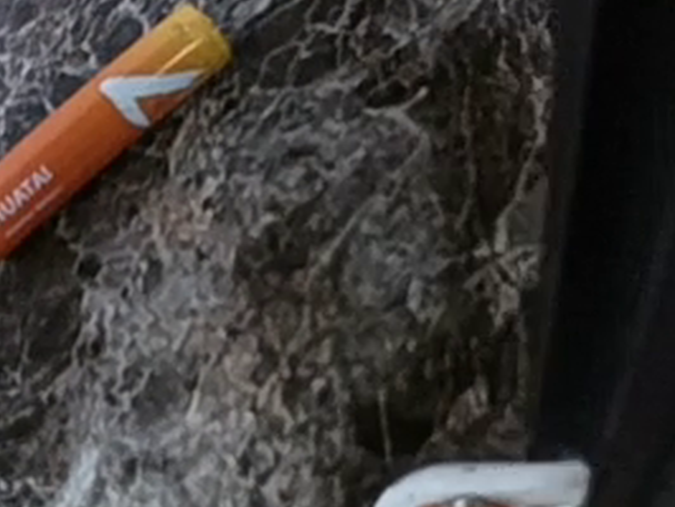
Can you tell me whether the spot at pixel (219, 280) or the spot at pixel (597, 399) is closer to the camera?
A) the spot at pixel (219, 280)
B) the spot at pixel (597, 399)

B

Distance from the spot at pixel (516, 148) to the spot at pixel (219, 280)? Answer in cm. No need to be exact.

4 cm

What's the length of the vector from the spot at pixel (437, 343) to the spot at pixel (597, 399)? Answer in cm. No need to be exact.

3 cm

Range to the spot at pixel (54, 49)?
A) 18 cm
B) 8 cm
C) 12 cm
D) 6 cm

C

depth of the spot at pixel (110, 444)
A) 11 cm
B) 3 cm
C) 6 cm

A

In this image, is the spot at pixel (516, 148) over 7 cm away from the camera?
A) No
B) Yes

B

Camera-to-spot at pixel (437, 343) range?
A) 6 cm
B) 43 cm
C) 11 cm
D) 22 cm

C

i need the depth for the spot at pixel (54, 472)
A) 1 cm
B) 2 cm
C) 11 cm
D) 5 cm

C

